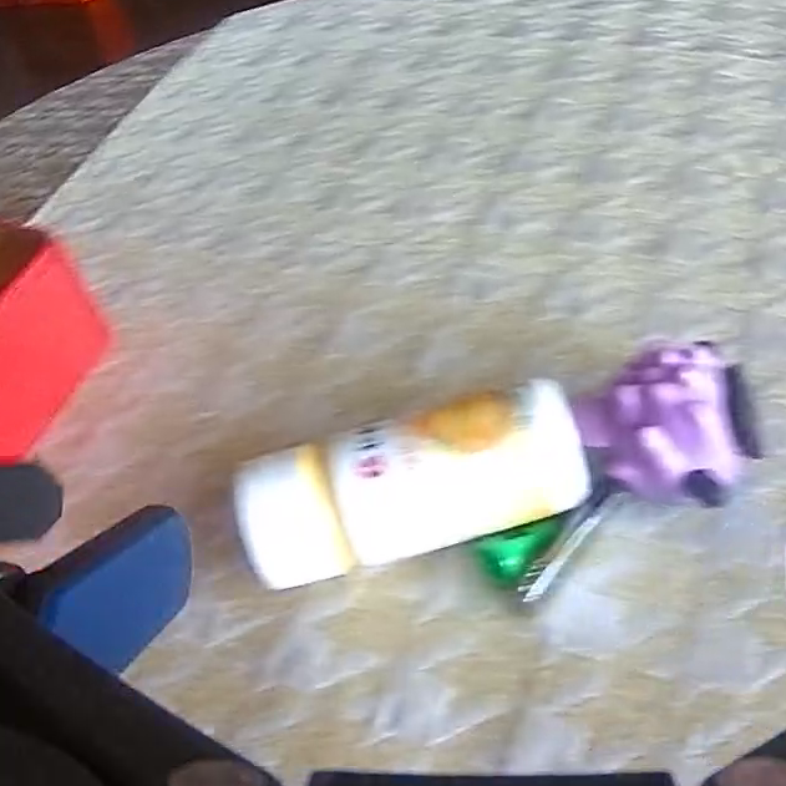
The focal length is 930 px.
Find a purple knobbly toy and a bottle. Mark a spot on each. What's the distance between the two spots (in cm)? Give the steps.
Purple knobbly toy: pixel (669, 431), depth ≈ 27.6 cm
Bottle: pixel (461, 471), depth ≈ 27.9 cm
Gap in the image plane ≈ 6.4 cm
Depth gap = 27.9 − 27.6 = 0.3 cm
Total distance = √(gap in the image plane² + depth gap²) = √(6.4² + 0.3²) = 6.4 cm
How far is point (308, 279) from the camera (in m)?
0.423
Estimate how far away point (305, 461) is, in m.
0.285
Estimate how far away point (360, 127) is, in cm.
51.8
